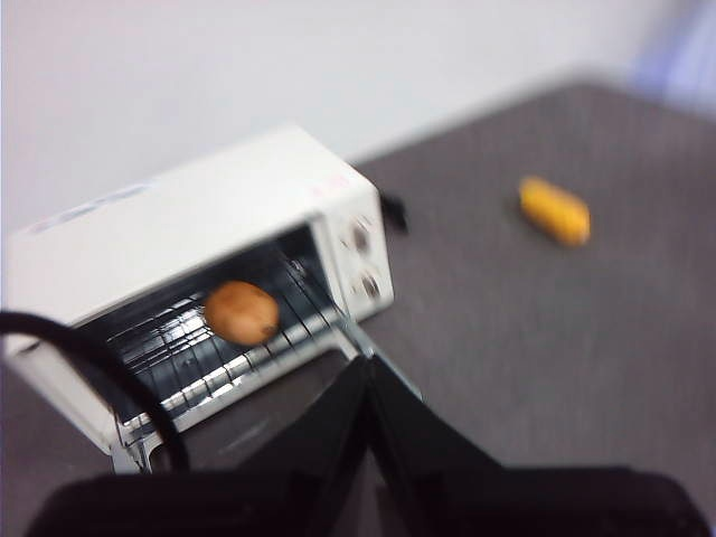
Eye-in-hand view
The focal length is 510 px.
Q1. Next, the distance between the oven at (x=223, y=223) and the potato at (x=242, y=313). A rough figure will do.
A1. I get 9 centimeters.

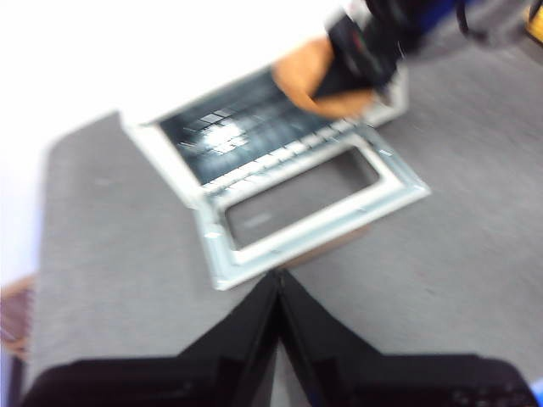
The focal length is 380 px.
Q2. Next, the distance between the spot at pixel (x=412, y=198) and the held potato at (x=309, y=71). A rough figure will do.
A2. I get 20 centimeters.

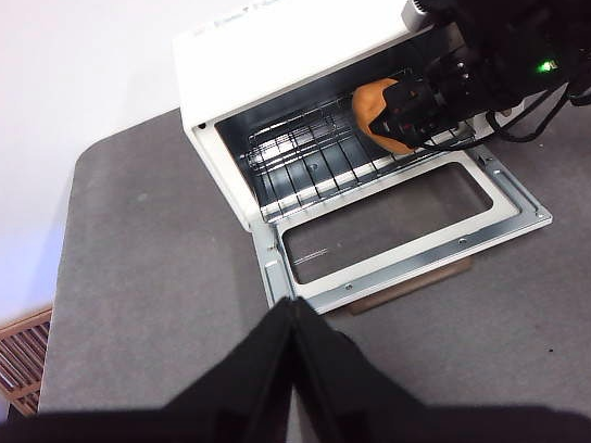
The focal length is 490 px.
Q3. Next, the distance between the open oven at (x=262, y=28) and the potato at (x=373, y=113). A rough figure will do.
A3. I get 17 centimeters.

